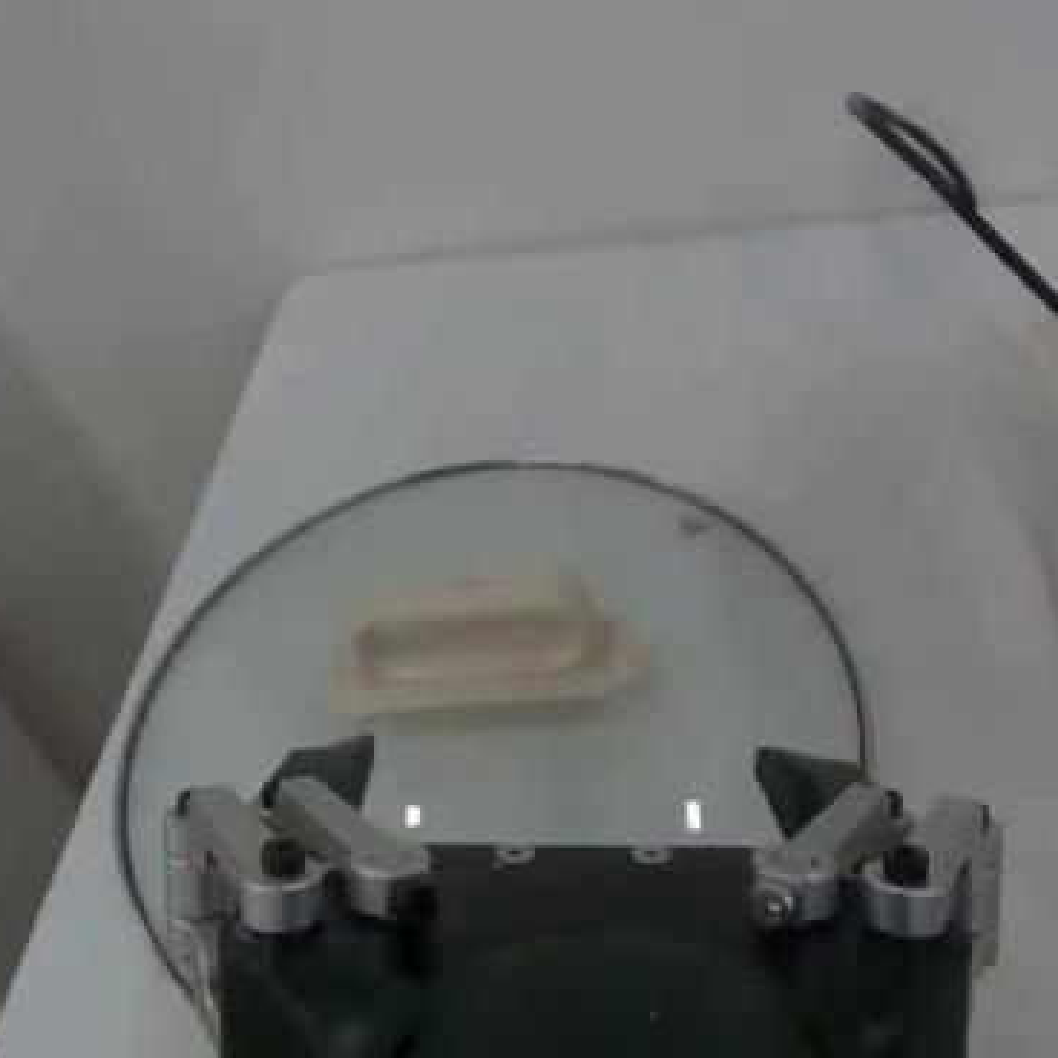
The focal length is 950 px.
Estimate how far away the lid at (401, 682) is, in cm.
37.1
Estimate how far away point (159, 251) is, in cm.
60.6
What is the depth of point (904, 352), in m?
0.490
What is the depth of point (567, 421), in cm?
47.7
